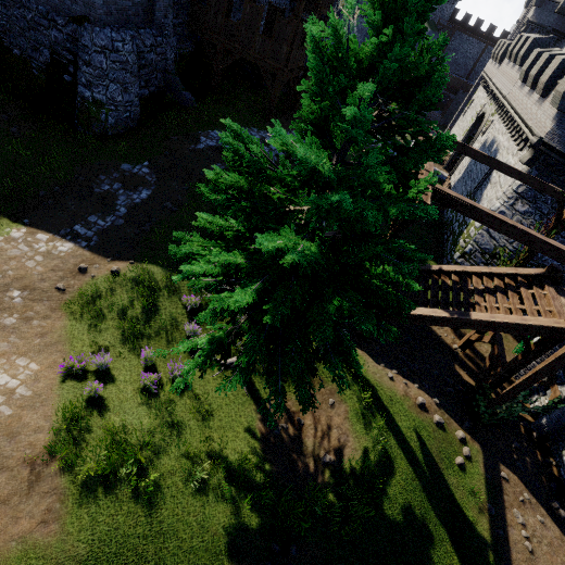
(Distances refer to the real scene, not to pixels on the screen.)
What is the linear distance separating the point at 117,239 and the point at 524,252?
1644 centimetres

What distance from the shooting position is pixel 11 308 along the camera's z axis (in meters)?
11.2

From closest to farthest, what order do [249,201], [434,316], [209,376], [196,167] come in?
1. [249,201]
2. [209,376]
3. [434,316]
4. [196,167]

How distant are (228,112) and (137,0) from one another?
20.1 feet

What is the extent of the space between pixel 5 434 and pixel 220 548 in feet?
18.3

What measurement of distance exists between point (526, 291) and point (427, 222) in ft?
46.3

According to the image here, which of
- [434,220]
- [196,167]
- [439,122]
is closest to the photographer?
[196,167]

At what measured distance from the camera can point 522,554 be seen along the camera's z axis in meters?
9.90

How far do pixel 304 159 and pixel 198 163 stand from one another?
12.9 metres

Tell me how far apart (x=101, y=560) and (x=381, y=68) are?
10.3 metres

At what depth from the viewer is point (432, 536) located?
9.71m

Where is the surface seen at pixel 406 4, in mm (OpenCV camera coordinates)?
(1574, -3509, 4256)

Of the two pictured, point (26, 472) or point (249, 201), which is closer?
point (249, 201)

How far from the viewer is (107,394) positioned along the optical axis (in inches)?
382

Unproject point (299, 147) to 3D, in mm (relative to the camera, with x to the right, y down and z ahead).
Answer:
(238, -1877, 4760)

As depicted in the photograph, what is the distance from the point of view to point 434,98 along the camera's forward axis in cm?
474

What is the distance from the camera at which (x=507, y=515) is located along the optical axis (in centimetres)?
1055

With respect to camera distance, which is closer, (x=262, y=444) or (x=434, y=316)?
(x=262, y=444)

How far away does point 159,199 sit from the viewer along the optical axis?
48.4 ft

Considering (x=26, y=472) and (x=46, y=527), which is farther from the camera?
(x=26, y=472)

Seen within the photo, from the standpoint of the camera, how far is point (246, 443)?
994 centimetres

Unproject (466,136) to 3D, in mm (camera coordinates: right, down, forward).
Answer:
(18303, -14527, 33610)

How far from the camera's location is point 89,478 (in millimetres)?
8056
